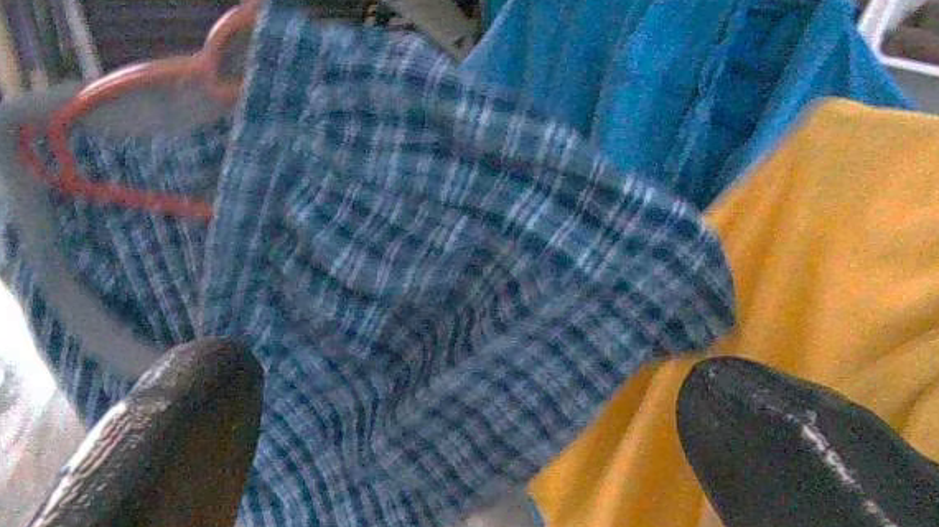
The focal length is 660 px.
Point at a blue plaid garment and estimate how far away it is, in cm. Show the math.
Pixel: (445, 280)
Edges: (206, 257), (651, 358)
Apparent span = √((651 - 206)² + (358 - 257)²) = 456 px
Actual span ≈ 21.7 cm
Distance from the camera = focal length × actual span / apparent span = 660 × 21.7 / 456 = 31.4 cm
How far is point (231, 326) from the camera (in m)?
0.344
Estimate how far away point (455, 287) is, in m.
0.310
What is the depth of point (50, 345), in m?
0.361
